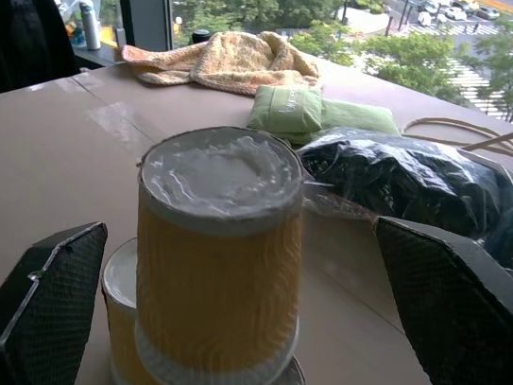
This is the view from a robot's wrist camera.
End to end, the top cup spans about 8 centimeters.
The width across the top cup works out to 5 centimeters.
